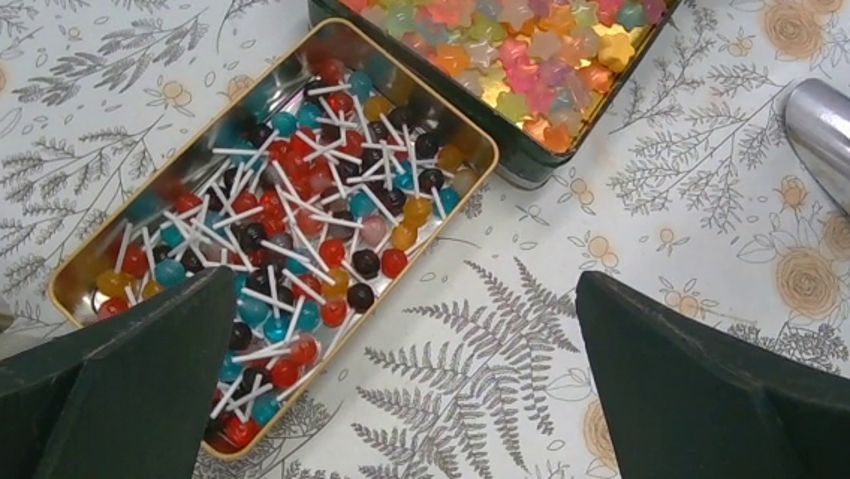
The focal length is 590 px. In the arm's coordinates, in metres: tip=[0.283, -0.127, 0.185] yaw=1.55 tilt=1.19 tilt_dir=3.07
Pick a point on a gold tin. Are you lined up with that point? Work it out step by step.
Gold tin: at (334, 41)
Spot straight below the gripper: (371, 342)
Error right in the image ~ -0.026 m
Error up in the image ~ 0.153 m
Image right, in the arm's axes = (cos(yaw), sin(yaw)) = (cos(1.55), sin(1.55)) = (0.021, 1.000)
Image up, in the arm's axes = (-sin(yaw), cos(yaw)) = (-1.000, 0.021)
Move = error right * image right + error up * image up = -0.026 * (0.021, 1.000) + 0.153 * (-1.000, 0.021) = (-0.154, -0.023) m
New position = tip + move = (0.283, -0.127) + (-0.154, -0.023) = (0.129, -0.150) m
Distance to move = sqrt((-0.154)**2 + (-0.023)**2) = 0.156 m
Lined up (within 0.02 m)? 0.156 >= 0.02, so no
